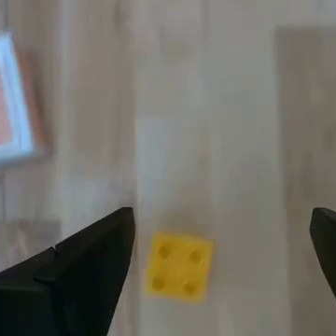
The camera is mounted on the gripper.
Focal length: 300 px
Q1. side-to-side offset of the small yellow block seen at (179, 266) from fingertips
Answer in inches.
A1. Left by 0.8 inches

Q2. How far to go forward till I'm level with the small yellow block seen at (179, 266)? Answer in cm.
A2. 3.3 centimeters

